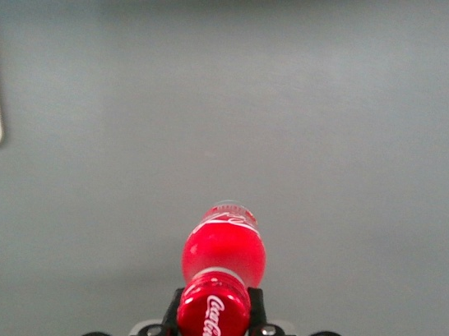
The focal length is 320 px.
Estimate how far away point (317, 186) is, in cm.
56.2
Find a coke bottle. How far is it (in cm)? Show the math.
Location: (224, 254)
Edges: (181, 267), (257, 286)
Span in pixels = sqrt((257 - 181)**2 + (286 - 267)**2) = 78 px
True span ~ 4.3 cm
Distance = focal length * true span / span in pixels = 320 * 4.3 / 78 = 17.6 cm
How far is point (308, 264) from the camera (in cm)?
58.4
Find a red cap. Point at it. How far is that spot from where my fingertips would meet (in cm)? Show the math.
Where the fingertips would meet: pixel (214, 306), depth ~ 15.5 cm
Red cap: pixel (215, 304), depth ~ 11.6 cm
Ahead = object depth - fingertip depth = 11.6 - 15.5 = -3.9 cm
Right of the fingertips ~ 0.3 cm
Down from the fingertips ~ -1.4 cm
Total distance = sqrt(ahead**2 + right**2 + down**2) = sqrt((-3.9)**2 + 0.3**2 + (-1.4)**2) = 4.2 cm
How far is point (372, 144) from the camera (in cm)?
54.6
